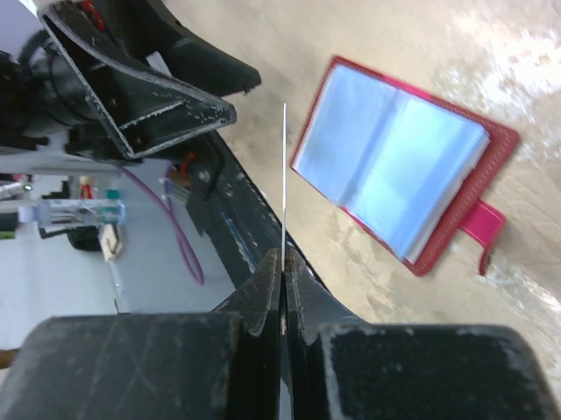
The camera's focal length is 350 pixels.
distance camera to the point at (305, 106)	31 centimetres
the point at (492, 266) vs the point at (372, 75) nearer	the point at (492, 266)
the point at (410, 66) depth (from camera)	23 centimetres
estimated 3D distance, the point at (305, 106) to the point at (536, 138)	18 centimetres
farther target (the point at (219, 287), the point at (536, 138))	the point at (219, 287)
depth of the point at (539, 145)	18 centimetres
